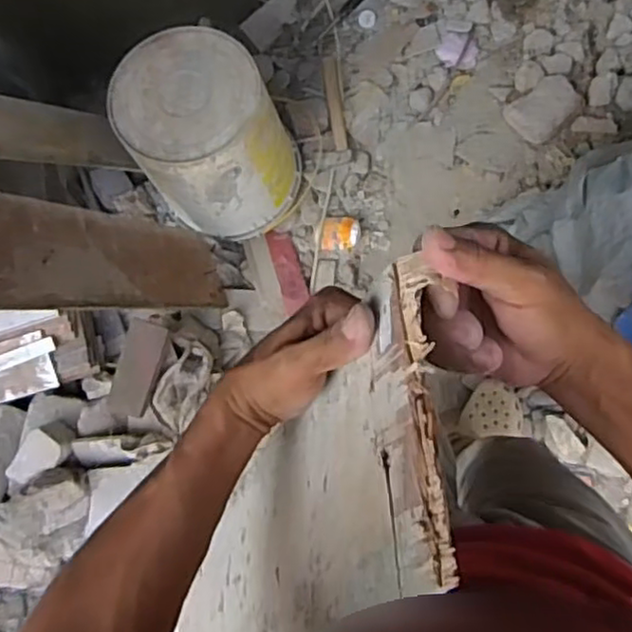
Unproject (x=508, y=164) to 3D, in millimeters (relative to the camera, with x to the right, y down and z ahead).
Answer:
(418, -330, 1419)

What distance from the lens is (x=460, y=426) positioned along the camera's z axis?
136.3cm

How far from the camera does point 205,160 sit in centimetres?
119.2

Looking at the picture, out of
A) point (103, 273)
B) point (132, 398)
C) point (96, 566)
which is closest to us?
point (96, 566)

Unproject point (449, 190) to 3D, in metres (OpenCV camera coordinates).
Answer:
(0.301, -0.285, 1.481)

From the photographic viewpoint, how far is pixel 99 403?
4.642 ft

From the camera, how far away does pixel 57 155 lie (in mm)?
1332

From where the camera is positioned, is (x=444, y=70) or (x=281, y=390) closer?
(x=281, y=390)

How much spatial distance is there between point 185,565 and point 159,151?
35.51 inches

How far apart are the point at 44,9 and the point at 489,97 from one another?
0.992 m

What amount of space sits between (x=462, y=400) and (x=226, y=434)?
107.6cm

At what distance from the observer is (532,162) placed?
4.616ft

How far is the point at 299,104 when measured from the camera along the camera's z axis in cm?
154.0

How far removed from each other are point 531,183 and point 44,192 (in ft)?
3.513

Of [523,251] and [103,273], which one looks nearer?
[523,251]

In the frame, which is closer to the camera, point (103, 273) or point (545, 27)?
point (103, 273)

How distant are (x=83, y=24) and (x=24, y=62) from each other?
163 millimetres

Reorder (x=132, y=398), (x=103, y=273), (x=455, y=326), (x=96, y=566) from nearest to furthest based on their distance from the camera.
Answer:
(x=455, y=326) → (x=96, y=566) → (x=103, y=273) → (x=132, y=398)

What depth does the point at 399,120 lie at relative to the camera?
153.6 centimetres

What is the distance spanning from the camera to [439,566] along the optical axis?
281mm

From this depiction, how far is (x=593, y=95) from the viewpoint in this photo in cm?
138.6

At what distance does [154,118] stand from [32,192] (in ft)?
1.345

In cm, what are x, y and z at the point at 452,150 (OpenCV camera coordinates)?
(30.9, -37.6, 148.1)
